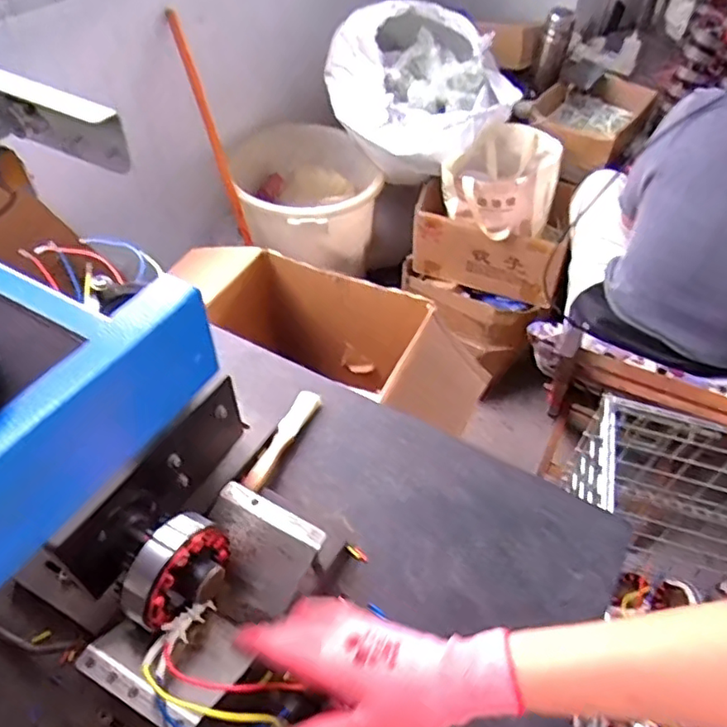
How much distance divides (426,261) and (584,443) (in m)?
0.696

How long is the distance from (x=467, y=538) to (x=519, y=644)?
0.205 m

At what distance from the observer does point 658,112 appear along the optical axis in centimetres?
149.2

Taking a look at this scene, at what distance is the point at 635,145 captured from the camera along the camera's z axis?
1480 mm

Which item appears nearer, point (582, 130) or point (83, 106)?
point (83, 106)

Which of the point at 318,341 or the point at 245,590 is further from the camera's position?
the point at 318,341

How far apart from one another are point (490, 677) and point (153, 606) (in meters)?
0.237

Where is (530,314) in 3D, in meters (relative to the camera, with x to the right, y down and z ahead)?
(0.403, -0.114, 1.459)

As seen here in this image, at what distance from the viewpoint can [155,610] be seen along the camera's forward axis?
0.422 meters

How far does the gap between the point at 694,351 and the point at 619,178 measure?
1.275 feet

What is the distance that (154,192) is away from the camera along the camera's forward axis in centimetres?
141.2

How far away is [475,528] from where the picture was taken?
0.576 meters

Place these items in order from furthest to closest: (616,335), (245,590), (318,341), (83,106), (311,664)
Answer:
(318,341) > (616,335) > (245,590) > (83,106) > (311,664)

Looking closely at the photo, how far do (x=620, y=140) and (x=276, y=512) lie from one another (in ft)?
4.857

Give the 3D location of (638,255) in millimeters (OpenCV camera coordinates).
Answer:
(475, -182, 1047)

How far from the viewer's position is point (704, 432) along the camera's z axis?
89.3 centimetres

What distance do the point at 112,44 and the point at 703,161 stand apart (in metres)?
1.096

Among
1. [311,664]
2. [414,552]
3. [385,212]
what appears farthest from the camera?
[385,212]

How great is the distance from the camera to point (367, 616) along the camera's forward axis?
42.4cm

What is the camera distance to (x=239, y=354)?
0.704 m

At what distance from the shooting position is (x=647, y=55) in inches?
73.47

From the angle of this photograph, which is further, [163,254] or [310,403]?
[163,254]

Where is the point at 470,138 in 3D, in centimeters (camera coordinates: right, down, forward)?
(24.5, -50.7, 142.3)
